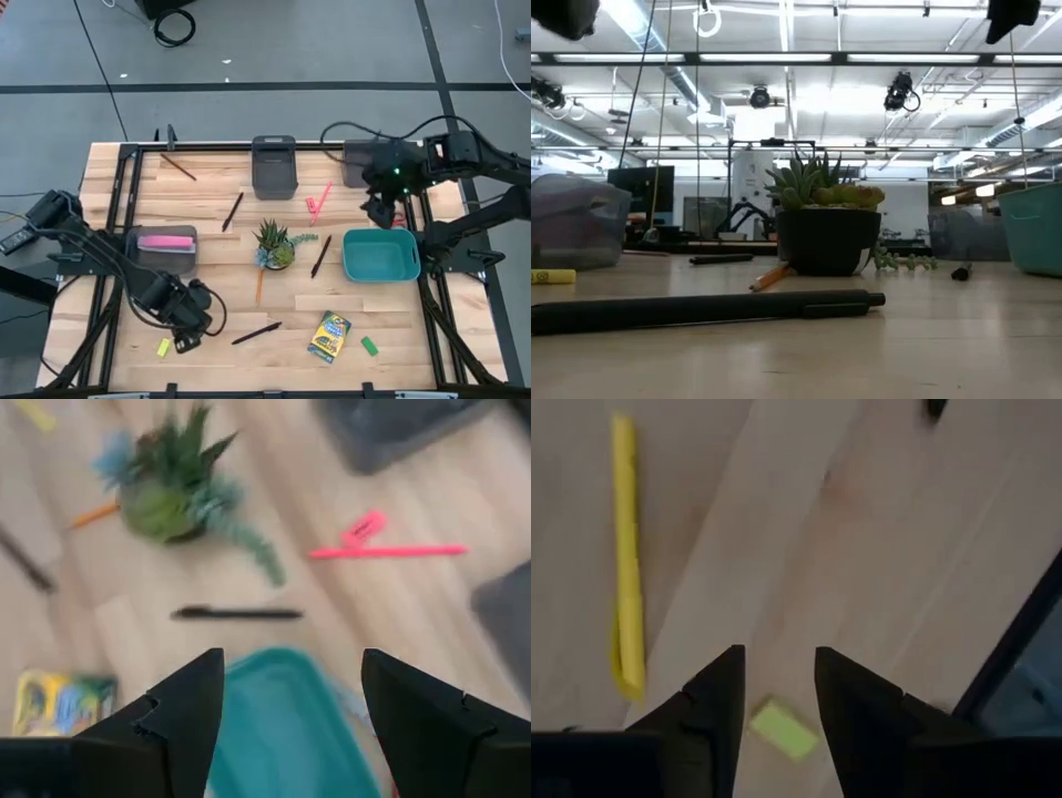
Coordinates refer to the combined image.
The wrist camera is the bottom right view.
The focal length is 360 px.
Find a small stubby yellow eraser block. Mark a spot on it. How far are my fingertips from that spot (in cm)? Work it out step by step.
Where the fingertips would meet: pixel (784, 664), depth ≈ 11.0 cm
Small stubby yellow eraser block: pixel (783, 729), depth ≈ 22.3 cm
Ahead = object depth - fingertip depth = 22.3 - 11.0 = 11.3 cm
Right of the fingertips ≈ 1.0 cm
Down from the fingertips ≈ 6.1 cm
Total distance = √(ahead² + right² + down²) = √(11.3² + 1.0² + 6.1²) = 12.9 cm
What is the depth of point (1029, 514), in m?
0.200
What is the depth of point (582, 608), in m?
0.184
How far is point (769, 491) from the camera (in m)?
0.177
